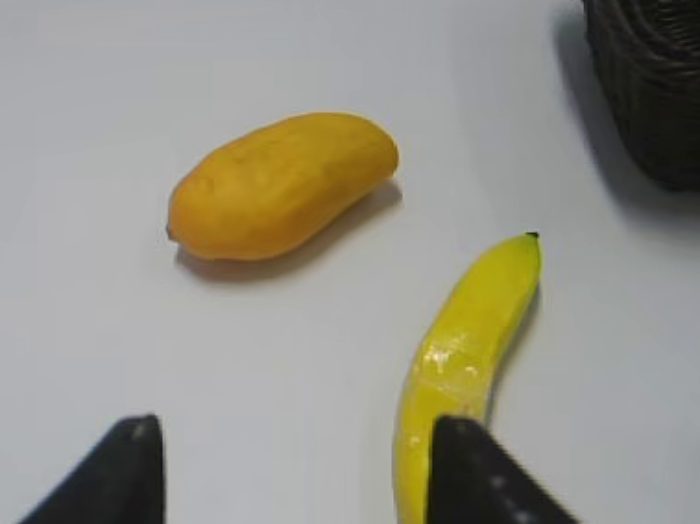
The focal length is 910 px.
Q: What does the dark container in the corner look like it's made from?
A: It looks like it is made of a dark woven material, such as wicker.
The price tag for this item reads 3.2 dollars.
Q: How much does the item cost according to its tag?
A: It costs 3.2 dollars.
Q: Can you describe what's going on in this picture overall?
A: An orange-yellow, mango-like fruit and a bright yellow banana lie apart on a plain pale surface. Part of a dark container with a woven look shows in the upper right corner. Two blurry dark gripper fingers poke in from the bottom edge.
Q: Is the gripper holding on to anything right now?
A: No, its fingers are open with nothing held between them, though one of them overlaps the banana in the view.
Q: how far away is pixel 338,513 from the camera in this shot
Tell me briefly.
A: 0.351 m or so.
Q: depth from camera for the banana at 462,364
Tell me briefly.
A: I'd estimate 0.376 m.
